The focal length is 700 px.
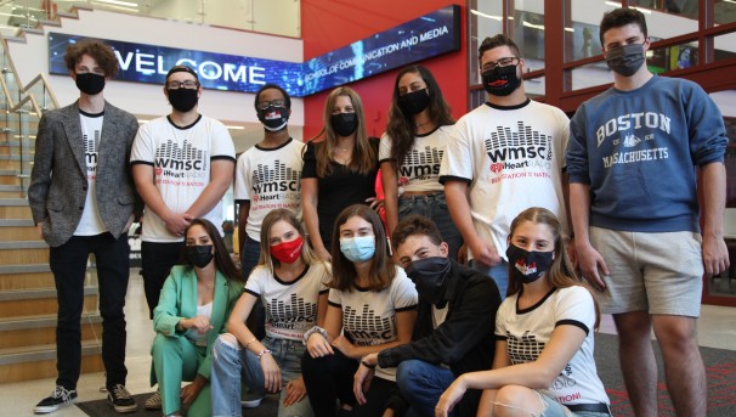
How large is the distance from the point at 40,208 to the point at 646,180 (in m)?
2.87

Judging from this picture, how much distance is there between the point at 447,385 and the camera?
7.67ft

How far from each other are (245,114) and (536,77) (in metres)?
5.37

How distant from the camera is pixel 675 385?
2.31 meters

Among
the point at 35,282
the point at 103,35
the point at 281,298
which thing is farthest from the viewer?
the point at 103,35

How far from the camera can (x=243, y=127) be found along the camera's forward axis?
41.1ft

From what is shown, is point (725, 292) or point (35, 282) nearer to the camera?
point (35, 282)

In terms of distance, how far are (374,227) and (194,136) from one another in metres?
1.30

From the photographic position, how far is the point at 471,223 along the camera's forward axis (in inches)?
106

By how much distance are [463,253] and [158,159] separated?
160cm

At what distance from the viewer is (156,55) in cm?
1110

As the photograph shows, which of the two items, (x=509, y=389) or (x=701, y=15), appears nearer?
(x=509, y=389)

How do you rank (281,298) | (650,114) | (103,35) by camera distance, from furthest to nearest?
(103,35) > (281,298) > (650,114)

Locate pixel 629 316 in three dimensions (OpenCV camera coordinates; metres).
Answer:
(0.92, 0.38, 2.45)

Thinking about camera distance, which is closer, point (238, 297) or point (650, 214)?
point (650, 214)

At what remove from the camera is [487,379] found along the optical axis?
207 centimetres

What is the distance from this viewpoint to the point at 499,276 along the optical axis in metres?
2.66

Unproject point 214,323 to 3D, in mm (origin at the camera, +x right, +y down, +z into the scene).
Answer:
(-724, 544, 3283)

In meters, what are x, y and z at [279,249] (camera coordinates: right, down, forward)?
(-0.38, 0.18, 3.02)

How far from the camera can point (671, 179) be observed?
7.57ft

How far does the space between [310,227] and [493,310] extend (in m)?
1.19

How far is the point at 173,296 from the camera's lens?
3.27 m

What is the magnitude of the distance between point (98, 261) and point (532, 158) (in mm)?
2257
